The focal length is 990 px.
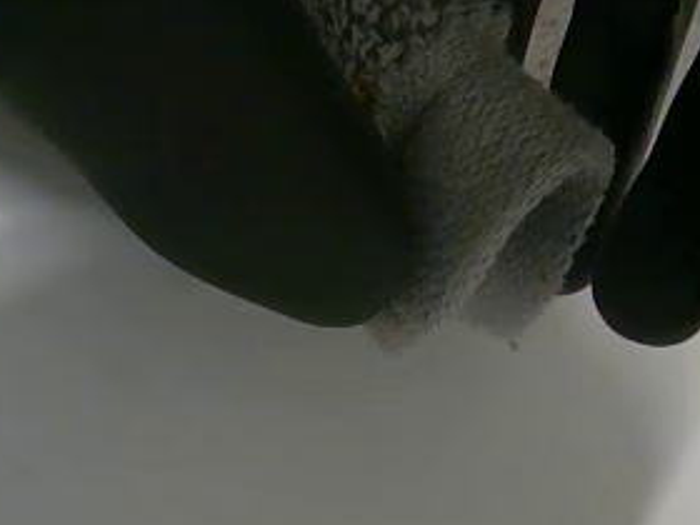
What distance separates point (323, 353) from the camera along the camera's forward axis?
0.506ft

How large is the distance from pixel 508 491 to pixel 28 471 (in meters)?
0.071

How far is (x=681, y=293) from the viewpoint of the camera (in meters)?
0.121

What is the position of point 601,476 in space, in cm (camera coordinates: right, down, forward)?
(4.3, 3.7, 16.3)

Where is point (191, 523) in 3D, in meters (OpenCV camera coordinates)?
(-0.020, 0.033, 0.128)

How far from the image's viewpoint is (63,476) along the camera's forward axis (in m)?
0.125

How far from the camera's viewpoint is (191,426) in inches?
5.37

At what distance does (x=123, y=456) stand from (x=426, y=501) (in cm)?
4.4

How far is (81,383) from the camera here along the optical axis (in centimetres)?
13.4

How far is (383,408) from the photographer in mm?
153

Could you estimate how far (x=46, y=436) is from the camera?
0.127 m

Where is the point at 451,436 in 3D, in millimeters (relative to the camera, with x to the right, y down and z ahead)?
(16, 28, 155)

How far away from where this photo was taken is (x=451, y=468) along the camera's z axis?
0.151 metres

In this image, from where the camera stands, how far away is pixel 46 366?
0.438 ft
